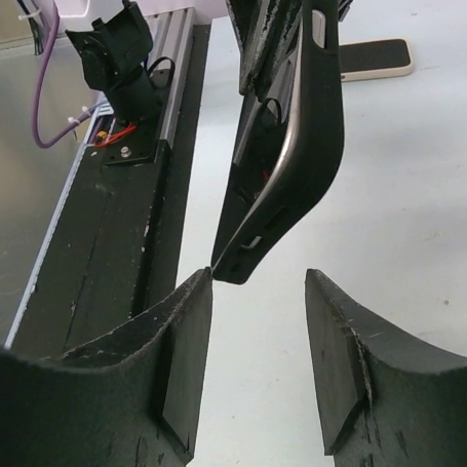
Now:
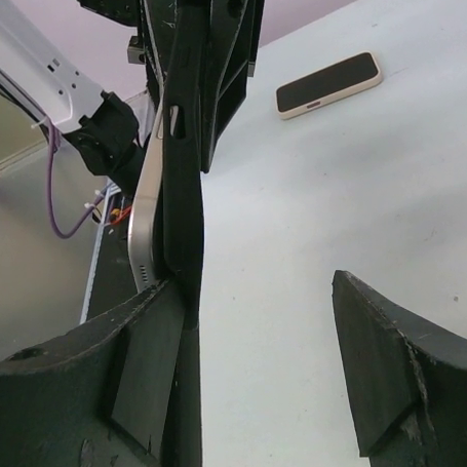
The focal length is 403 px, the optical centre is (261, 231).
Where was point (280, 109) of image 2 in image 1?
hidden
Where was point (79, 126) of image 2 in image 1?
[91, 29]
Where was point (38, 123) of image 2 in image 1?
[28, 16]
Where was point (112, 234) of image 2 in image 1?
[94, 157]
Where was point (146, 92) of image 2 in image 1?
[157, 16]
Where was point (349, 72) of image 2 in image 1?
[381, 54]
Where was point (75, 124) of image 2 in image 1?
[87, 25]
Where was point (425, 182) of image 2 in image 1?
[437, 183]
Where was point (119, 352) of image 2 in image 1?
on the gripper
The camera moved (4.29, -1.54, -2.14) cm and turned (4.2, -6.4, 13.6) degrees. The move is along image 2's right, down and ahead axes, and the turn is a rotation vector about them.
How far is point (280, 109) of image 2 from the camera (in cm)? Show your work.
Same point in image 1: hidden, so can't triangulate
Depth ≈ 57.8 cm
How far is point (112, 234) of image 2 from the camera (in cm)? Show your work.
Same point in image 1: (94, 157)
Lens distortion: small
Without the rotation = (94, 157) rotated by (-4.2, 6.4, -13.6) degrees = (137, 223)
Shift in x = 137 − 112 = 25 px
Pixels from centre = 137 − 261 = -124 px
Depth = (focal length × move right − pixels from centre × move ahead) / shift = (403 × 4.29 − (-124) × (-2.14)) / 25 = (1728.87 − 265.36) / 25 = 1463.51 / 25 = 58.5 cm
